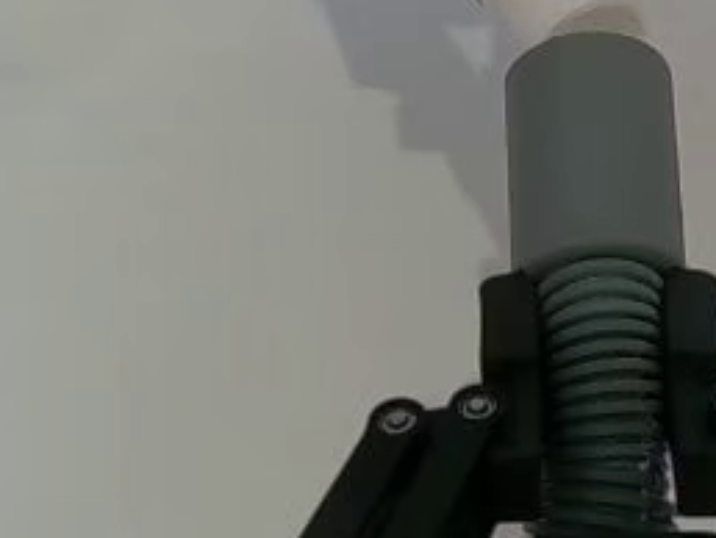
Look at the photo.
**i need the depth for the spot at (301, 42)
Report lengths in cm.**
39.1 cm.

**Range to the spot at (417, 62) in cm?**
39.5 cm.

**nearer the camera? the spot at (578, 372) or the spot at (248, 42)**
The spot at (578, 372).

**Of the spot at (145, 320) and the spot at (650, 328), which is a longer way from the camera?**
The spot at (145, 320).

**distance camera the spot at (628, 231)
Report lengths in cm.**
16.9 cm.

**how far the spot at (578, 372) from the spot at (650, 328)
Report lengths in cm.**
1.3 cm.

